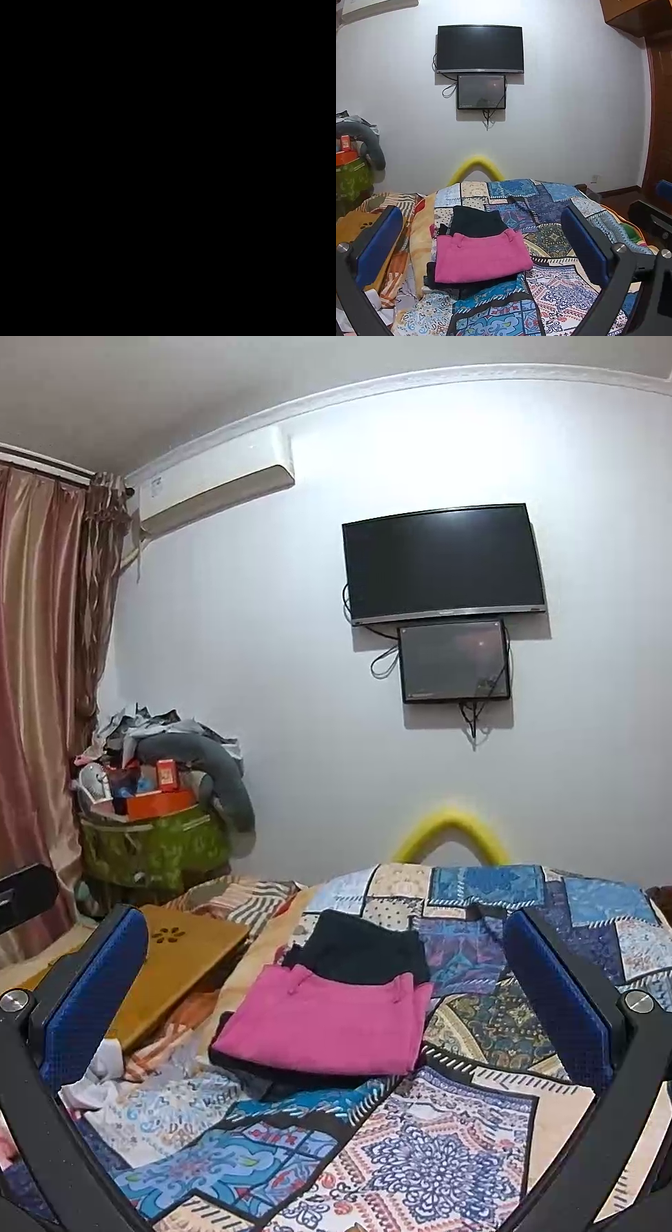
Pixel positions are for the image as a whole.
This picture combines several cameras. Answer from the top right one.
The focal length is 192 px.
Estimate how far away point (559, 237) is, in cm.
56.3
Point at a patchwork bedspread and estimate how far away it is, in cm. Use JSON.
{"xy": [543, 300], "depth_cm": 28.9}
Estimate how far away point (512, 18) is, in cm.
142.9
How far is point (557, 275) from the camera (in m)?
0.407
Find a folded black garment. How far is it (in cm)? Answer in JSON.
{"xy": [478, 222], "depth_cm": 64.0}
